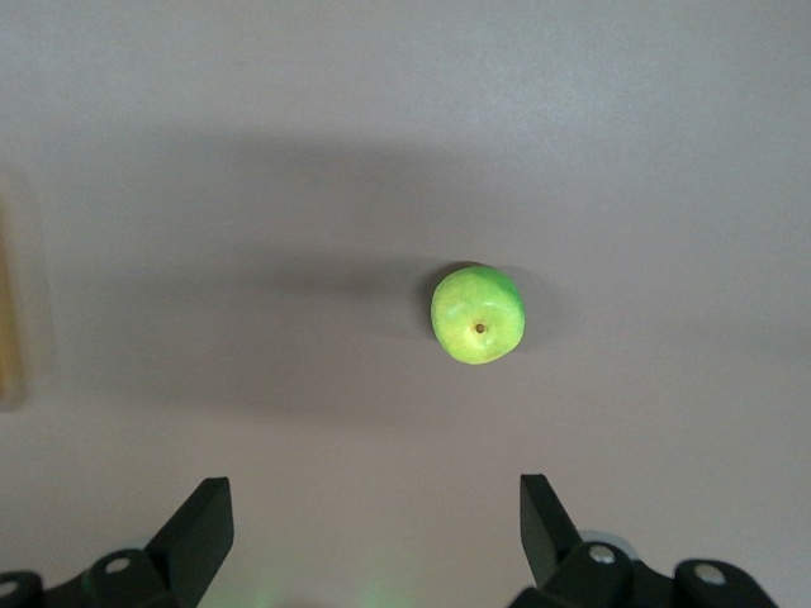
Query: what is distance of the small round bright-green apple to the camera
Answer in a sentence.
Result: Seen from the camera, the small round bright-green apple lies at a depth of 39.4 centimetres.
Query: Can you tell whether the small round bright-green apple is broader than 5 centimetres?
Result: yep
